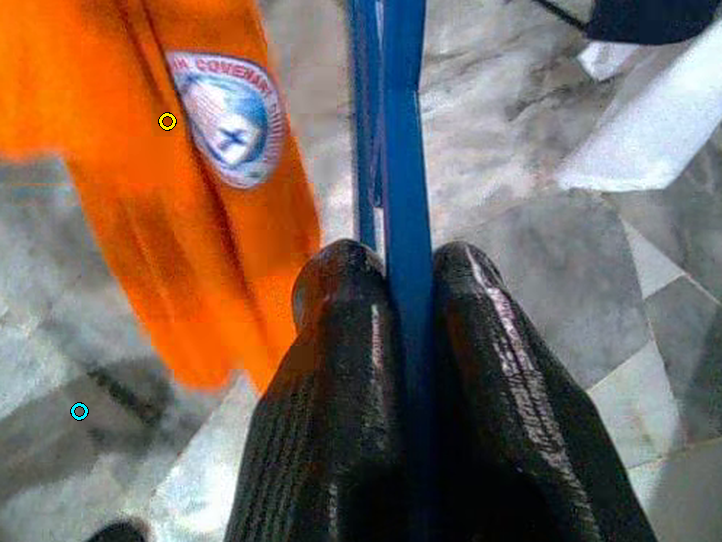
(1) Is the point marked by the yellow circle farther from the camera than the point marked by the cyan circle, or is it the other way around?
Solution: The point marked by the cyan circle
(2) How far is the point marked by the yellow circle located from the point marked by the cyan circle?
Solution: 58.0 cm
